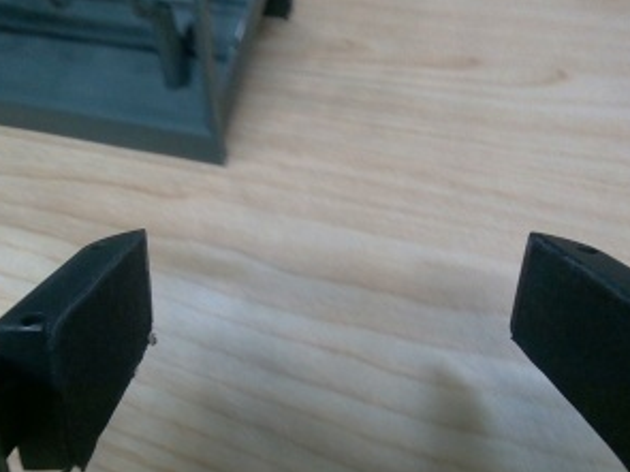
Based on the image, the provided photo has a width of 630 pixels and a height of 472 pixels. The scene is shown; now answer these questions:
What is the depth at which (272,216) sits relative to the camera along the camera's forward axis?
0.474 feet

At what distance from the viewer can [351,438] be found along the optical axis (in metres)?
0.11

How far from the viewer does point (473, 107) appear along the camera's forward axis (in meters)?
0.18

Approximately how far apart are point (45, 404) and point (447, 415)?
3.45 inches

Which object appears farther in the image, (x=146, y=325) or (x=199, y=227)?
(x=199, y=227)

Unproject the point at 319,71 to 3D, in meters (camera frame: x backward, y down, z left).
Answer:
(-0.186, -0.066, -0.001)

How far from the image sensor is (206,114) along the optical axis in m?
0.14

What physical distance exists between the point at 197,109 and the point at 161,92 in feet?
0.05

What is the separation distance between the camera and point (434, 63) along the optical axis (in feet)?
0.63

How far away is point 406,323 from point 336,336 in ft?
0.06

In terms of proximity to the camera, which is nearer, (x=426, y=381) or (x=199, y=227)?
(x=426, y=381)

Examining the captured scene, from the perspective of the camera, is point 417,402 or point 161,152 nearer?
point 417,402

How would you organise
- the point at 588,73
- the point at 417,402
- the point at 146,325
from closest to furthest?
the point at 146,325, the point at 417,402, the point at 588,73

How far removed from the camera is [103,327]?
0.07 m

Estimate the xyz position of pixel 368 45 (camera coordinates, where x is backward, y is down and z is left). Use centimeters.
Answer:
(-19.7, -8.0, -2.2)

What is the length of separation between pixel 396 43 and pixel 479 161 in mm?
71

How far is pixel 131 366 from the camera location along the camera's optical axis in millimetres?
82

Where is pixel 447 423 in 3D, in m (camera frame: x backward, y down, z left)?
(-0.111, 0.044, -0.031)

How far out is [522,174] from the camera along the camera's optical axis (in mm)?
158

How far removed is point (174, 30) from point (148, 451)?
0.12 m

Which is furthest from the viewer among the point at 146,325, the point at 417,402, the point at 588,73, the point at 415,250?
the point at 588,73

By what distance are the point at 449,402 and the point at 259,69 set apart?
0.14 meters

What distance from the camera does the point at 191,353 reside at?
0.12 metres
